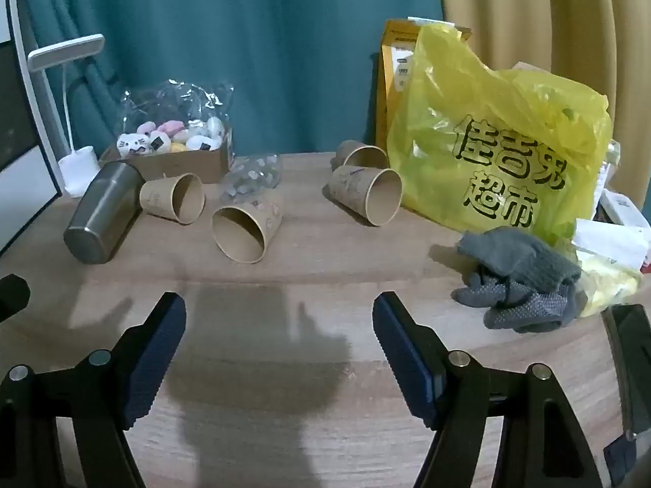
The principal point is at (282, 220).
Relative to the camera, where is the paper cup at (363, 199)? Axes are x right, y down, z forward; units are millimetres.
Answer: 99, -15, 364
